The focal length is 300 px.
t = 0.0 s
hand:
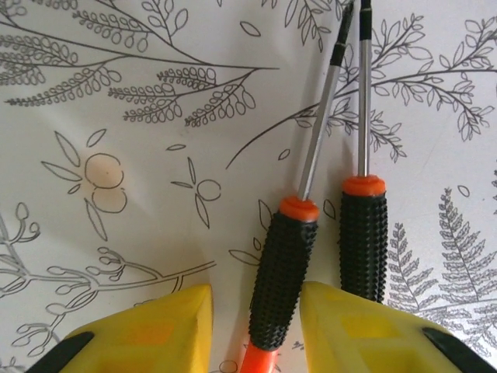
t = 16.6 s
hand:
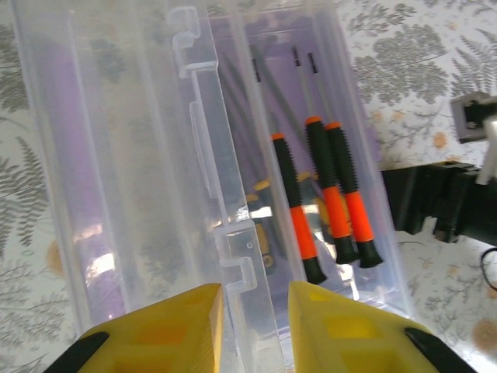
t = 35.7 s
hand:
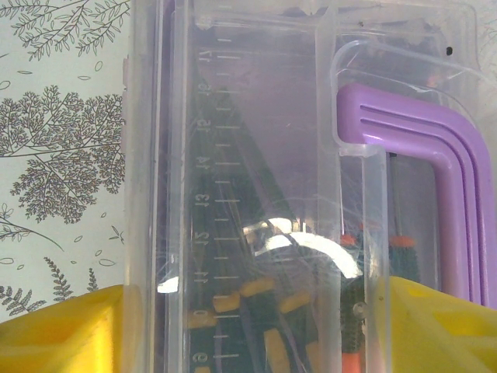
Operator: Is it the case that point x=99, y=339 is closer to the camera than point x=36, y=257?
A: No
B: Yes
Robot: B
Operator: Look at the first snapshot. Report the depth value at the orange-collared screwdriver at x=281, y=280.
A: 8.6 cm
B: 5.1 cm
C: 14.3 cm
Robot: A
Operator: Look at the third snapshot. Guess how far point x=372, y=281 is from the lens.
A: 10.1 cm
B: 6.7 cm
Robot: A
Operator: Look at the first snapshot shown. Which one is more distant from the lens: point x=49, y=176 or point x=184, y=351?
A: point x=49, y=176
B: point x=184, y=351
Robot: A
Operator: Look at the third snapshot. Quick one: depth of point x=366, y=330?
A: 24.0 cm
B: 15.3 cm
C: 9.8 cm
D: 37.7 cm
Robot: C
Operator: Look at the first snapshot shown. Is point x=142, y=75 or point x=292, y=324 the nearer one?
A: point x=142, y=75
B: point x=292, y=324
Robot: A
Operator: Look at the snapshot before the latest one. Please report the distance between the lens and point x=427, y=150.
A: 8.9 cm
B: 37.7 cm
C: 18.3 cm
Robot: B
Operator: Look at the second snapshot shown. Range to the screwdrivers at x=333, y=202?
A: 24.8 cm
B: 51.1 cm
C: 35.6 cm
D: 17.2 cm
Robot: A
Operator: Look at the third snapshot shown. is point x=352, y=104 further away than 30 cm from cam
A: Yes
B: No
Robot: B
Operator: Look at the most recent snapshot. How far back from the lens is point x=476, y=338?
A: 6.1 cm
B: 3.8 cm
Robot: A
